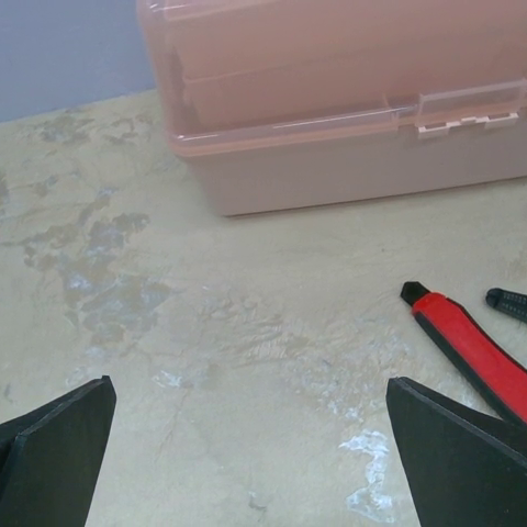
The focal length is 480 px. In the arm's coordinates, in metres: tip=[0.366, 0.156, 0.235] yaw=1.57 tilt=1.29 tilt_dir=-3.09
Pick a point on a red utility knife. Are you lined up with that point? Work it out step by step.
Red utility knife: pixel (492, 362)
Where the gripper would land if lowered straight down: (306, 482)
Error right in the picture ≈ 0.137 m
Error up in the picture ≈ 0.069 m
Picture right, in the arm's axes = (cos(yaw), sin(yaw)) = (cos(1.57), sin(1.57)) = (0.001, 1.000)
Picture up, in the arm's axes = (-sin(yaw), cos(yaw)) = (-1.000, 0.001)
Move = error right * picture right + error up * picture up = 0.137 * (0.001, 1.000) + 0.069 * (-1.000, 0.001) = (-0.069, 0.137) m
New position = tip + move = (0.366, 0.156) + (-0.069, 0.137) = (0.297, 0.293) m
Length of the move = sqrt((-0.069)^2 + 0.137^2) = 0.153 m
Lined up (within 0.02 m)? 0.153 >= 0.02, so no
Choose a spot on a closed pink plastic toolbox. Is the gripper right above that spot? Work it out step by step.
Closed pink plastic toolbox: pixel (443, 99)
Where the gripper would land if lowered straight down: (306, 482)
Error right in the picture ≈ 0.116 m
Error up in the picture ≈ 0.212 m
Picture right, in the arm's axes = (cos(yaw), sin(yaw)) = (cos(1.57), sin(1.57)) = (0.001, 1.000)
Picture up, in the arm's axes = (-sin(yaw), cos(yaw)) = (-1.000, 0.001)
Move = error right * picture right + error up * picture up = 0.116 * (0.001, 1.000) + 0.212 * (-1.000, 0.001) = (-0.212, 0.116) m
New position = tip + move = (0.366, 0.156) + (-0.212, 0.116) = (0.154, 0.272) m
Length of the move = sqrt((-0.212)^2 + 0.116^2) = 0.242 m
Lined up (within 0.02 m)? 0.242 >= 0.02, so no
